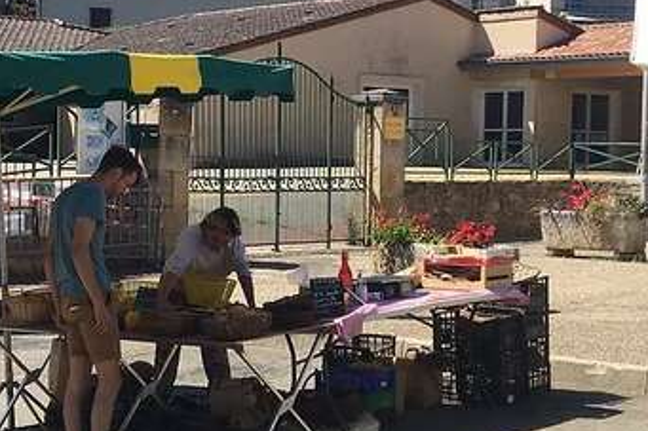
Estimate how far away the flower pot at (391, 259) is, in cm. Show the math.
Edges: (374, 259), (414, 259)
True span: about 39.0 cm
Apparent span = 414 - 374 = 40 px
Focal length: about 1230 px
Distance = focal length * true span / apparent span = 1230 * 39.0 / 40 = 1199.2 cm
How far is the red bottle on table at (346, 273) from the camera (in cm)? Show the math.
Edges: (341, 250), (349, 291)
True span: about 24.9 cm
Apparent span = sqrt((349 - 341)^2 + (291 - 250)^2) = 42 px
Distance = focal length * true span / apparent span = 1230 * 24.9 / 42 = 729.2 cm
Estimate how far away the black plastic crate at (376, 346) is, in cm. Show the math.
Edges: (350, 346), (396, 346)
True span: about 30.2 cm
Apparent span = 396 - 350 = 46 px
Distance = focal length * true span / apparent span = 1230 * 30.2 / 46 = 807.5 cm
